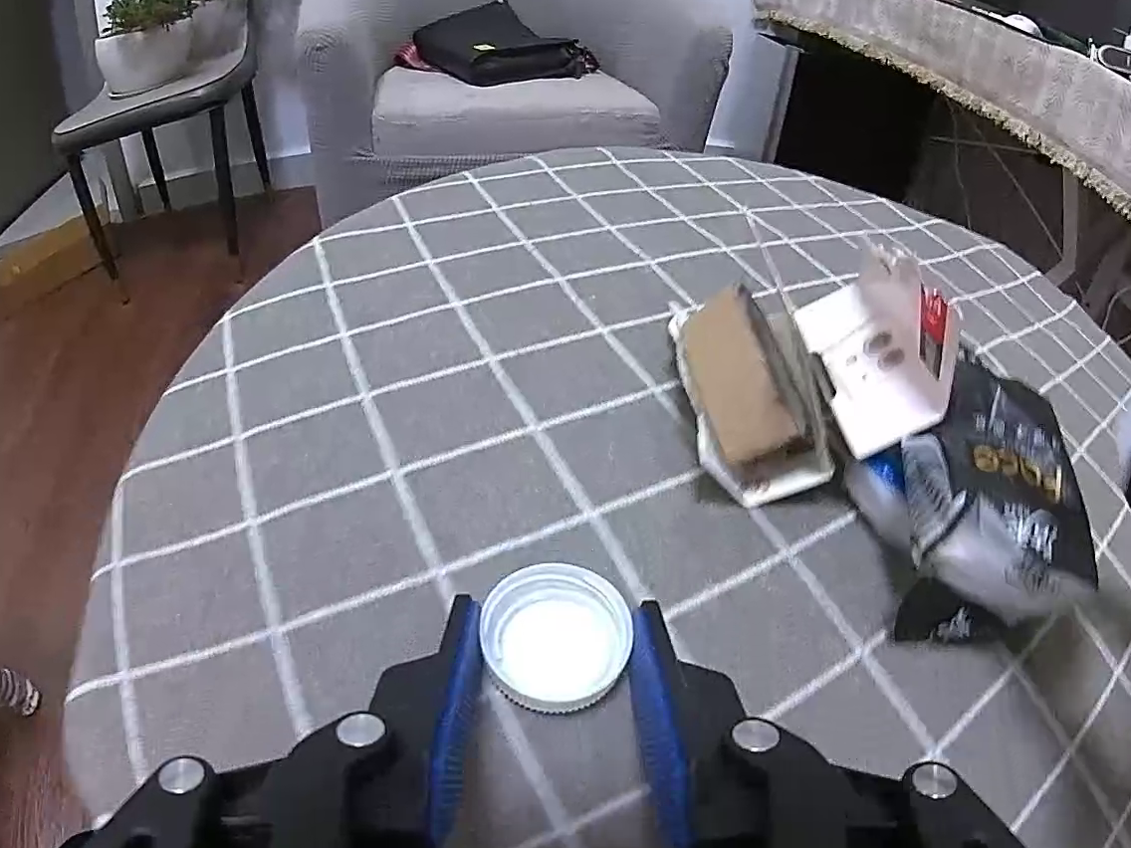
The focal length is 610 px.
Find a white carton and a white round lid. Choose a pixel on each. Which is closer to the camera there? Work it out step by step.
White carton: pixel (879, 371), depth ≈ 15.1 cm
White round lid: pixel (558, 650), depth ≈ 12.0 cm
Depths: 12.0 < 15.1
Answer: white round lid
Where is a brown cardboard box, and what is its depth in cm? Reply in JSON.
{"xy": [745, 391], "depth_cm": 15.1}
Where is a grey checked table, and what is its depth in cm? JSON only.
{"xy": [381, 441], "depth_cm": 16.5}
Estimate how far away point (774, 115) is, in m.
1.291
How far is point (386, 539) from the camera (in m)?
0.144
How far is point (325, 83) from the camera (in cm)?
74.6
